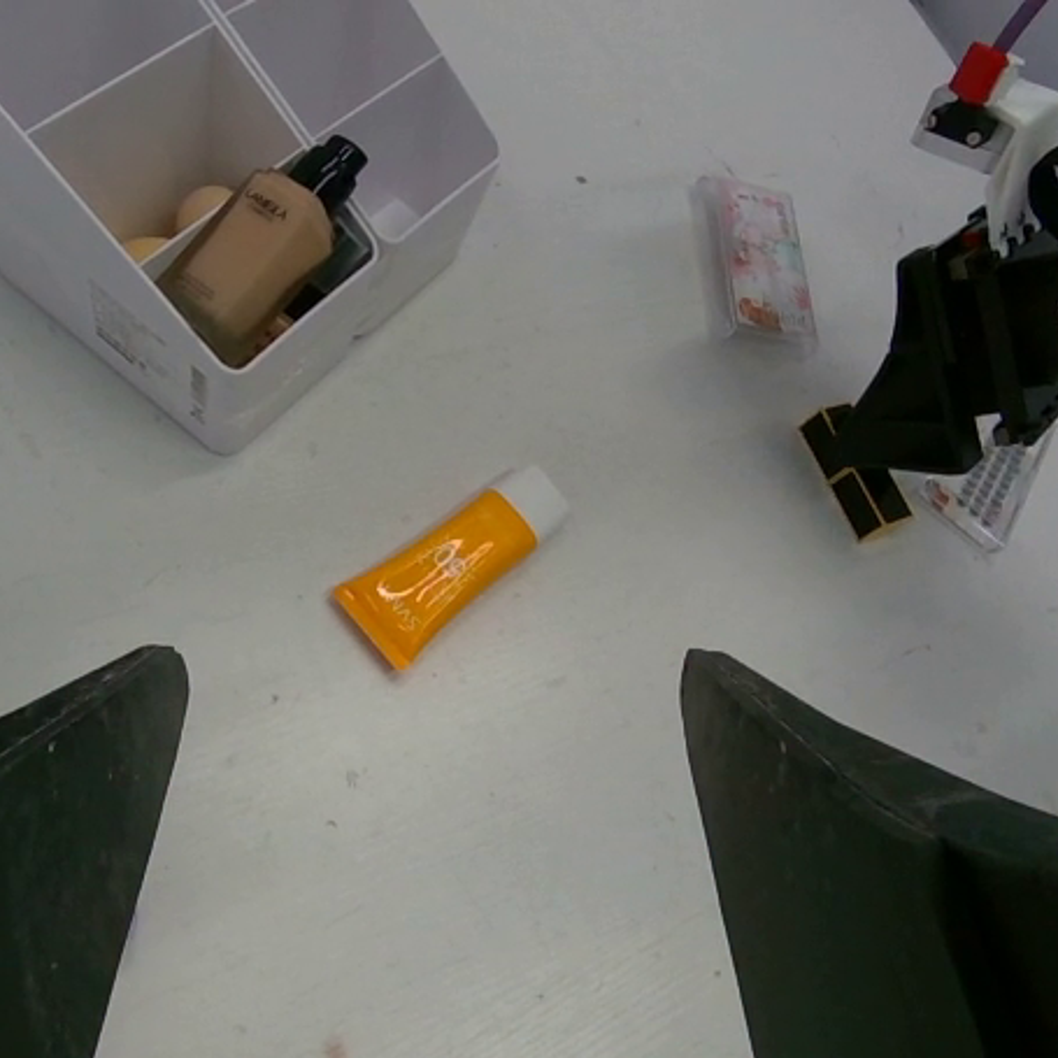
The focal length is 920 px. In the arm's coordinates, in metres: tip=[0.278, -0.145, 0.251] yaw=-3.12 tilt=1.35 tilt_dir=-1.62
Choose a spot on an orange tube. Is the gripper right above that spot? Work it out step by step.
Orange tube: at (445, 566)
Where the gripper would land: (271, 864)
Gap right in the image: about 0.061 m
Gap up in the image: about 0.125 m
Image right, in the arm's axes = (cos(yaw), sin(yaw)) = (cos(-3.12), sin(-3.12)) = (-1.000, -0.022)
Image up, in the arm's axes = (-sin(yaw), cos(yaw)) = (0.022, -1.000)
Move = gap right * image right + gap up * image up = 0.061 * (-1.000, -0.022) + 0.125 * (0.022, -1.000) = (-0.058, -0.126) m
New position = tip + move = (0.278, -0.145) + (-0.058, -0.126) = (0.220, -0.271) m
Length of the move = sqrt((-0.058)^2 + (-0.126)^2) = 0.139 m
Lined up (within 0.02 m)? 0.139 >= 0.02, so no
